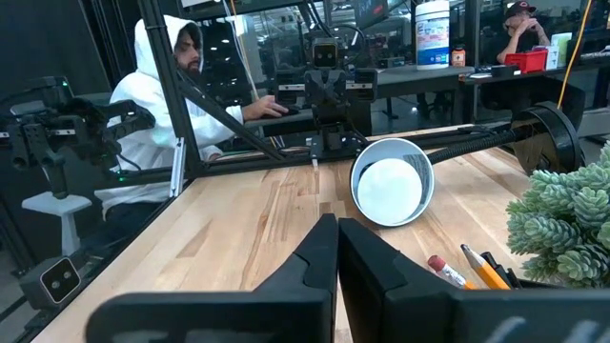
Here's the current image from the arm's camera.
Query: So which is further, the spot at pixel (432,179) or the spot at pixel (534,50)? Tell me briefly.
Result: Looks like the spot at pixel (534,50).
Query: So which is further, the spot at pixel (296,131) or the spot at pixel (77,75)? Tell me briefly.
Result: Looks like the spot at pixel (77,75).
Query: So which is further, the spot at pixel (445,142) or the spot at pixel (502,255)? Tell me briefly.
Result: Looks like the spot at pixel (445,142).
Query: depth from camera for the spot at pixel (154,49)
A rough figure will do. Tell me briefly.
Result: It's about 0.69 m away.
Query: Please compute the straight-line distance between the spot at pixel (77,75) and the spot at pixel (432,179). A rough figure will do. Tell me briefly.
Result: Somewhere around 2.63 m.
